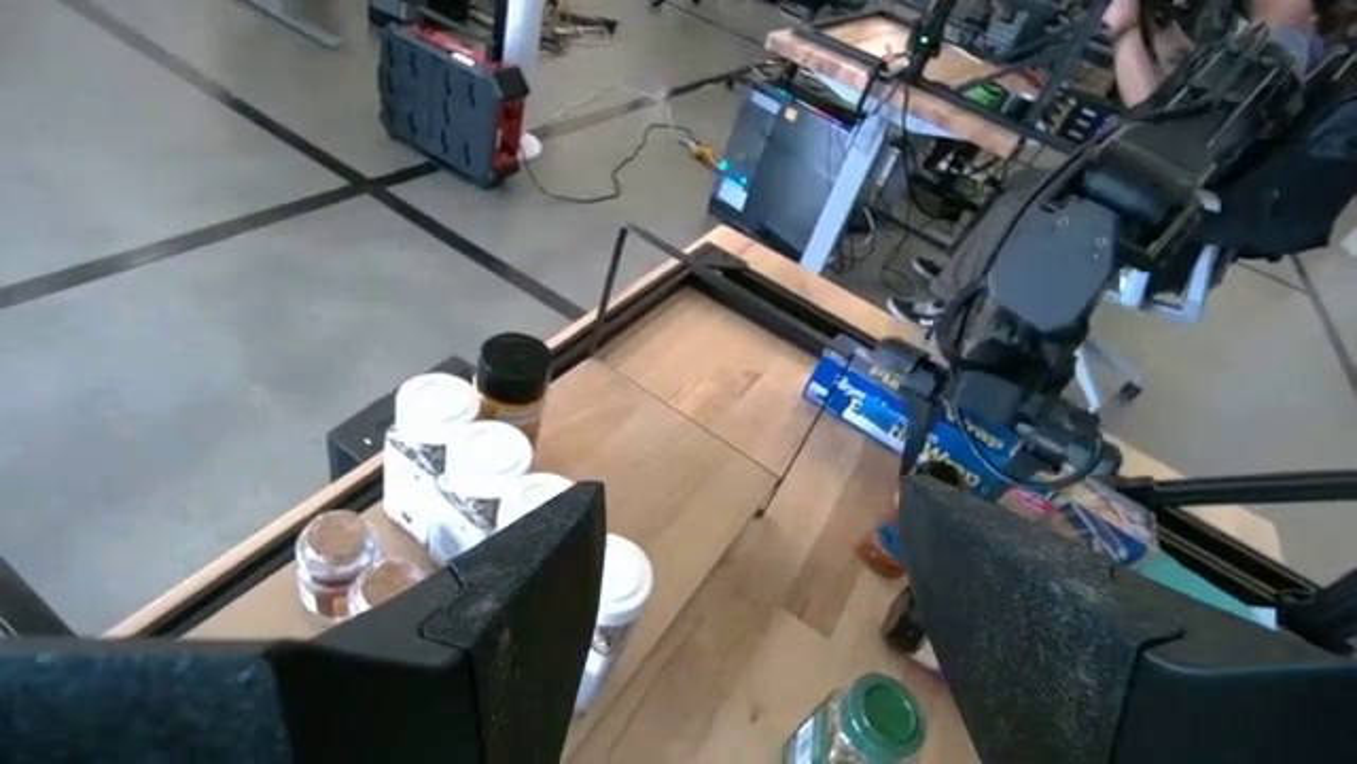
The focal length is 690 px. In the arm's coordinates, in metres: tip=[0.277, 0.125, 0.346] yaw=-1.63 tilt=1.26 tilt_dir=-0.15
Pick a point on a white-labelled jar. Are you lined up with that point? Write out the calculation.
White-labelled jar: at (435, 395)
Going straight down, the gripper lands: below the picture
Gap right in the picture ≈ -0.101 m
Gap up in the picture ≈ 0.221 m
Picture right, in the arm's axes = (cos(yaw), sin(yaw)) = (cos(-1.63), sin(-1.63)) = (-0.059, -0.998)
Picture up, in the arm's axes = (-sin(yaw), cos(yaw)) = (0.998, -0.059)
Move = gap right × picture right + gap up × picture up = -0.101 × (-0.059, -0.998) + 0.221 × (0.998, -0.059) = (0.227, 0.088) m
Goal = tip + move = (0.277, 0.125) + (0.227, 0.088) = (0.504, 0.213) m
Distance to move = √(0.227² + 0.088²) = 0.243 m
Lined up (within 0.02 m)? 0.243 ≥ 0.02, so no
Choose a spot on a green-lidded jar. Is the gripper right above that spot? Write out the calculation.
Green-lidded jar: at (864, 728)
Going straight down, the gripper lands: below the picture
Gap right in the picture ≈ 0.157 m
Gap up in the picture ≈ 0.095 m
Picture right, in the arm's axes = (cos(yaw), sin(yaw)) = (cos(-1.63), sin(-1.63)) = (-0.059, -0.998)
Picture up, in the arm's axes = (-sin(yaw), cos(yaw)) = (0.998, -0.059)
Move = gap right × picture right + gap up × picture up = 0.157 × (-0.059, -0.998) + 0.095 × (0.998, -0.059) = (0.086, -0.162) m
Goal = tip + move = (0.277, 0.125) + (0.086, -0.162) = (0.363, -0.037) m
Distance to move = √(0.086² + (-0.162)²) = 0.183 m
Lined up (within 0.02 m)? 0.183 ≥ 0.02, so no
